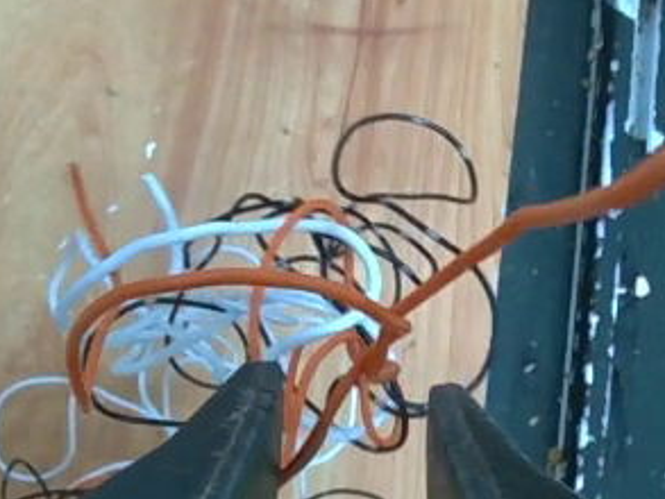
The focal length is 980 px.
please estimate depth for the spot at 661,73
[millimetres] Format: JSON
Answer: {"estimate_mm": 411}
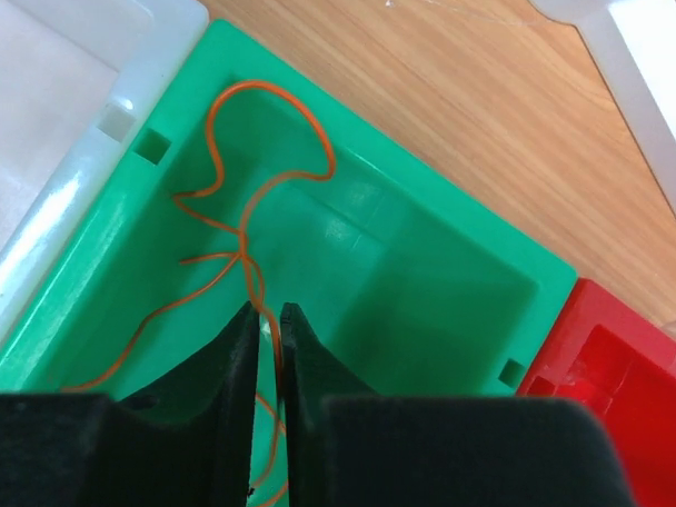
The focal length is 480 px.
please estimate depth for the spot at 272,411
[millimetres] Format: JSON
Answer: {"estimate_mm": 192}
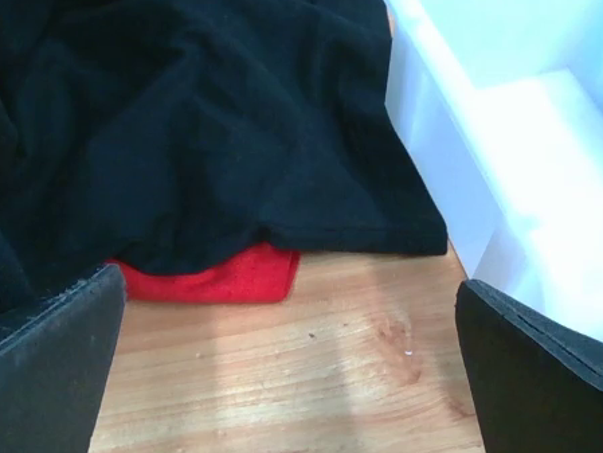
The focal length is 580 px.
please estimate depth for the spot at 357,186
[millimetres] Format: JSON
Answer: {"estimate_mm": 243}
